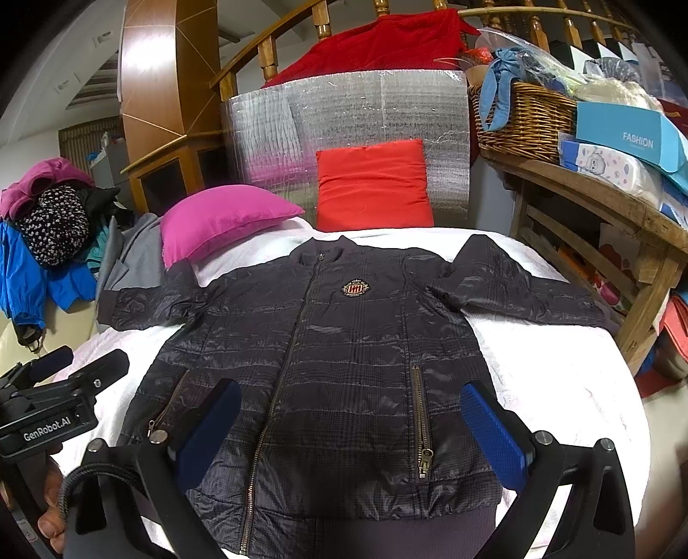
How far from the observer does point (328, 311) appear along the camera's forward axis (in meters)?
0.440

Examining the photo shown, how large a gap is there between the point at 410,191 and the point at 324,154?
0.372 meters

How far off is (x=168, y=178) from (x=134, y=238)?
0.355 metres

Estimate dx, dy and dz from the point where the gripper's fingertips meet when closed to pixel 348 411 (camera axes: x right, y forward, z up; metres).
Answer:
(-0.002, 0.147, -0.083)

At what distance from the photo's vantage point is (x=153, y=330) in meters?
0.483

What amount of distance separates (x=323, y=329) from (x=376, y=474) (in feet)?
0.768

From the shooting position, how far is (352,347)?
0.362 metres

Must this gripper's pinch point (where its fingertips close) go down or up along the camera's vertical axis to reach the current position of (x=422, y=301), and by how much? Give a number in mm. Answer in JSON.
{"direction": "up", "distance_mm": 40}

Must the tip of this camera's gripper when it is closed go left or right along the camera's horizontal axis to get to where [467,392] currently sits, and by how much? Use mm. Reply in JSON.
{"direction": "right", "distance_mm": 50}

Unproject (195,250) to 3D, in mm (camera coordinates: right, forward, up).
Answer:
(-386, 578, 133)

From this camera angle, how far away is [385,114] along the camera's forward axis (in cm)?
81.5

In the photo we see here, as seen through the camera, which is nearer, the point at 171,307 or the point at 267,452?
the point at 267,452

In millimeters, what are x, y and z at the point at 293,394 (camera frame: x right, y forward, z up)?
(-67, 303, -110)

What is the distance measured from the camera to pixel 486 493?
172 millimetres

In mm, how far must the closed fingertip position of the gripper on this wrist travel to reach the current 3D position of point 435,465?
166

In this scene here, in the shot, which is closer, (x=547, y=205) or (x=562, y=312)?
(x=562, y=312)

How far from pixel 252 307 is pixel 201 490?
0.343m

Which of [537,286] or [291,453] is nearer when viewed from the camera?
[291,453]

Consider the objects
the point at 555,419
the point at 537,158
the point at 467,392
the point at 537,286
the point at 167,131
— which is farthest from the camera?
the point at 167,131

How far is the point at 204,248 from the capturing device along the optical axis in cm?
59.9

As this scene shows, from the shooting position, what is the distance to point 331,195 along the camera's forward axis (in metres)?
0.883

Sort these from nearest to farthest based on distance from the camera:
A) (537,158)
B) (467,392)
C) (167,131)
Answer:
(467,392) < (537,158) < (167,131)

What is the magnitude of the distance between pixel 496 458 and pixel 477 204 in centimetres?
115.4

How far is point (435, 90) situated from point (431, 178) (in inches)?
14.63

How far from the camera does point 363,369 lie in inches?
12.89

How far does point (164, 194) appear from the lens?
34.55 inches

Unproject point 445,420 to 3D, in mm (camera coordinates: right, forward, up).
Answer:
(103, 251, -125)
